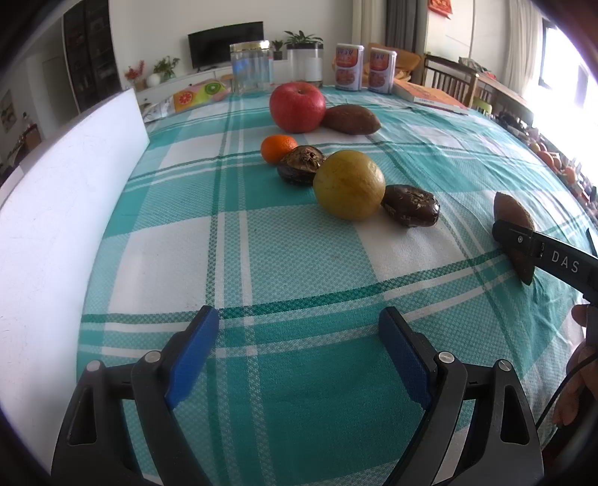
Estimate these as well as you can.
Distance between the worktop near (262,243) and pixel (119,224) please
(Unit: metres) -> I'd say 0.142 m.
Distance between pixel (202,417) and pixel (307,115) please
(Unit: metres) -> I'd say 0.278 m.
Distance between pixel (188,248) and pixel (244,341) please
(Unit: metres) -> I'd say 0.077 m.
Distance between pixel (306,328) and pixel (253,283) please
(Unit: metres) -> I'd say 0.040 m.
